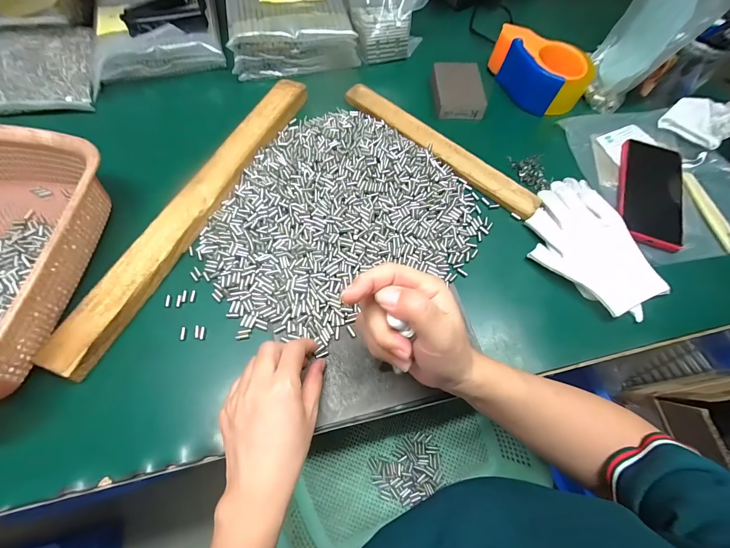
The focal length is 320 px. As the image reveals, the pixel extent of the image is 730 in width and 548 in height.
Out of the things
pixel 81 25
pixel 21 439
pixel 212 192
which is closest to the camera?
pixel 212 192

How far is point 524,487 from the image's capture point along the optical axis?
24.8 cm

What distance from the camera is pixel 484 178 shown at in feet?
1.378

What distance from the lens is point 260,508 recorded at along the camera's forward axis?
23.1 cm

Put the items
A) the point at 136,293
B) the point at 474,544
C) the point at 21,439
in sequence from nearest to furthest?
the point at 474,544, the point at 136,293, the point at 21,439

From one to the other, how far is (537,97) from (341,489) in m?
0.603

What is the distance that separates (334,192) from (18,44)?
20.68 inches

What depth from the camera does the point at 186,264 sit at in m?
0.366

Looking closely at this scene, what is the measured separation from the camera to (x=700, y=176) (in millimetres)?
444

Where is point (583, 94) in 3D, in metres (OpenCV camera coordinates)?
(0.339, -0.279, 0.499)

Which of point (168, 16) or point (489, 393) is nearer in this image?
point (489, 393)

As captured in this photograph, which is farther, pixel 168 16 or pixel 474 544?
pixel 168 16

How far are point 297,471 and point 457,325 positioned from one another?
0.543 ft

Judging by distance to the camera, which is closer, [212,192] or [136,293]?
[136,293]

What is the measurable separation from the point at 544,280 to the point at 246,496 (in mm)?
361

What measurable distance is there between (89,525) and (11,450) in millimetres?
522

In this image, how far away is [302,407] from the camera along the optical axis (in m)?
0.261

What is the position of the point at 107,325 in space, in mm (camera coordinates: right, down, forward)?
(-253, 50, 315)

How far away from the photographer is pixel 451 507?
0.839ft

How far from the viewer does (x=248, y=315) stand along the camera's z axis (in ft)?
1.123

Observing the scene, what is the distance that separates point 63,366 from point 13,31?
1.834 ft

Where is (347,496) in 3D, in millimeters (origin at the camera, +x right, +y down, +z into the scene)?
(-21, 271, 391)

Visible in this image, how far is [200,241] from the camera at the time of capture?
1.238ft
